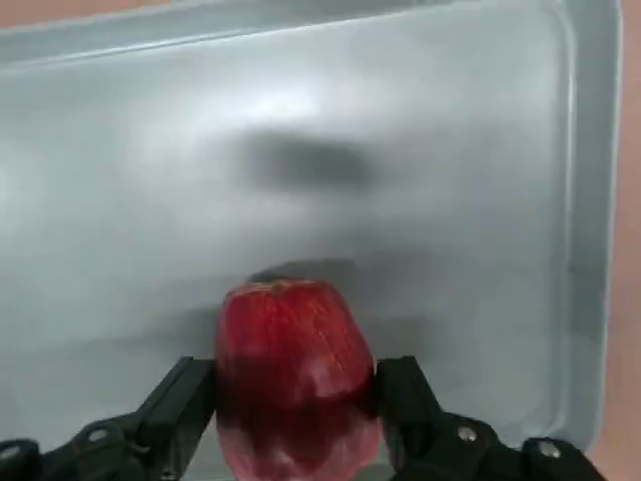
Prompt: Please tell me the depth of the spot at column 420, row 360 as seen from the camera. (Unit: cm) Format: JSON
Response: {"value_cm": 20.7}

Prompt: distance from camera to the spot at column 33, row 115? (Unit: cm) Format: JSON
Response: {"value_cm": 17.2}

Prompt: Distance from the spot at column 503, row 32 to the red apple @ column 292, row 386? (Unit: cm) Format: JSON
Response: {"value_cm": 16.8}

